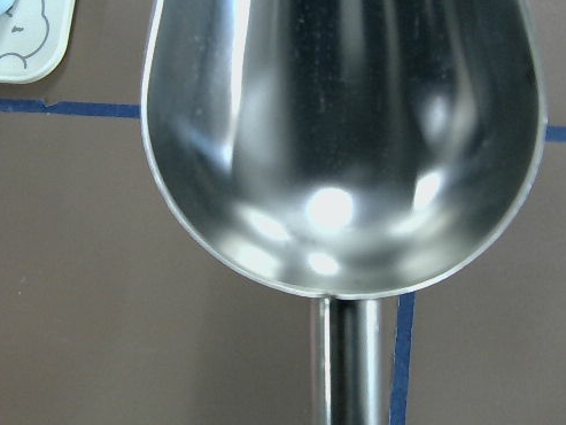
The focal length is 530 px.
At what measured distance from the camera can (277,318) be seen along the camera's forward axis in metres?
0.34

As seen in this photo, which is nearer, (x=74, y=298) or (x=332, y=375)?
(x=332, y=375)

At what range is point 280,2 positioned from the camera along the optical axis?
0.536 feet

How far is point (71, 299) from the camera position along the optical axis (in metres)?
0.36

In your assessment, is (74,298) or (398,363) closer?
(398,363)

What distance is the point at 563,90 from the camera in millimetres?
323

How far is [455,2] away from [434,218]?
6.7cm

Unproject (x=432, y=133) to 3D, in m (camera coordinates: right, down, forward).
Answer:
(0.046, -0.024, 0.160)

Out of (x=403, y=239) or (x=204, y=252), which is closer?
(x=403, y=239)

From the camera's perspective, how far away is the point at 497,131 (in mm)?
153

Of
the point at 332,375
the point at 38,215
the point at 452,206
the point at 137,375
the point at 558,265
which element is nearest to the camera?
the point at 332,375

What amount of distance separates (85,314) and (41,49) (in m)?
0.19

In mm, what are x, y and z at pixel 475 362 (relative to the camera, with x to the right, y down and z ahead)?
(114, 89, 315)

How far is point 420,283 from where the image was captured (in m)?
0.14

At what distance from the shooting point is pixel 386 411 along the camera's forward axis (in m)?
0.32

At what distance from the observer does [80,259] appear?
1.203ft

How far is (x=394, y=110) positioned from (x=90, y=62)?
0.956ft

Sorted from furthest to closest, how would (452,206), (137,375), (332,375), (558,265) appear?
(137,375) > (558,265) > (452,206) > (332,375)

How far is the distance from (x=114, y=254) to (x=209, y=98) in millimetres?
233

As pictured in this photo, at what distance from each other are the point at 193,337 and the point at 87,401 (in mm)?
82

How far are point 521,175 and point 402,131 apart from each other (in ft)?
0.12

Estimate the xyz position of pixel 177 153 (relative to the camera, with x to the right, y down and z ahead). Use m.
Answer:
(-0.030, -0.017, 0.150)

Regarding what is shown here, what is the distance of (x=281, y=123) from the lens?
0.16 metres
